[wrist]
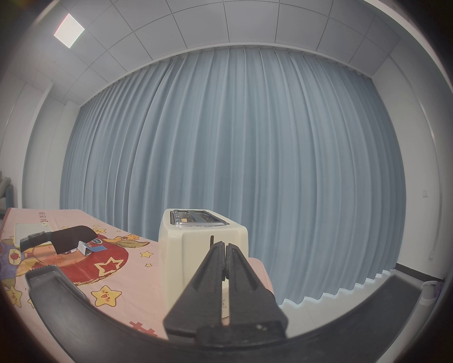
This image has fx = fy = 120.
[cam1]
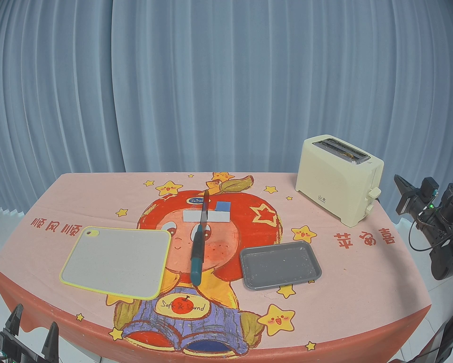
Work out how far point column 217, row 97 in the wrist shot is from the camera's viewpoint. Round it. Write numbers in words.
ninety-five centimetres

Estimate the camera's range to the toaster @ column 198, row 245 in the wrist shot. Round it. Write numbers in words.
fourteen centimetres

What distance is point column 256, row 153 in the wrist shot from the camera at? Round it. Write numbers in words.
eighty-two centimetres

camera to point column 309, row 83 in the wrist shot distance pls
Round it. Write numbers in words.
eighty-nine centimetres

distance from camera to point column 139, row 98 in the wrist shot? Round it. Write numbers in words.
one hundred nine centimetres

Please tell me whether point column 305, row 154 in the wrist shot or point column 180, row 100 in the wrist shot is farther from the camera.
point column 180, row 100 in the wrist shot

